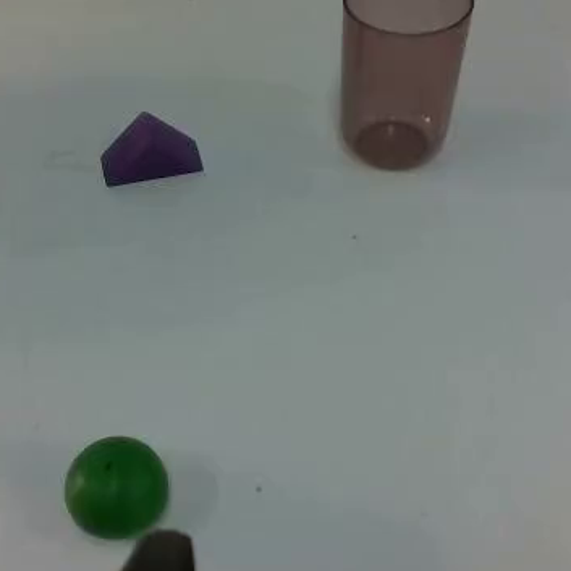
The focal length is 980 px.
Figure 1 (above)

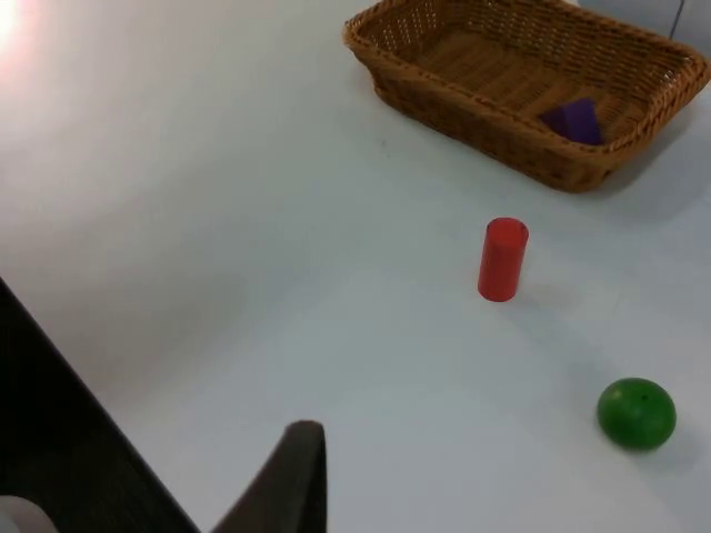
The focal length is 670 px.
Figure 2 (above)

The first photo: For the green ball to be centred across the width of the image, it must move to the right.
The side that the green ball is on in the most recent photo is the right.
